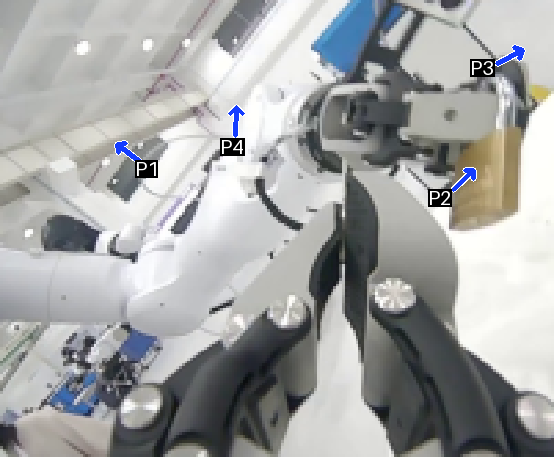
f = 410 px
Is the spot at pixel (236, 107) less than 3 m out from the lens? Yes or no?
No.
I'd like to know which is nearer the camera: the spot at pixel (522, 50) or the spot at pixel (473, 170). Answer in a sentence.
Measured from the camera, the closer of the spot at pixel (522, 50) and the spot at pixel (473, 170) is the spot at pixel (473, 170).
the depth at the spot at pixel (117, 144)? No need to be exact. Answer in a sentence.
The camera is separated from the spot at pixel (117, 144) by 5.7 m.
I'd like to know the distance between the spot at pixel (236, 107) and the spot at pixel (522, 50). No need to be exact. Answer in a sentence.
The actual distance between the spot at pixel (236, 107) and the spot at pixel (522, 50) is close to 4.3 m.
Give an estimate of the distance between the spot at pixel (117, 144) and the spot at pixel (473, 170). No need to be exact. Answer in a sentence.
Measured point to point, the spot at pixel (117, 144) and the spot at pixel (473, 170) are 6.0 m apart.
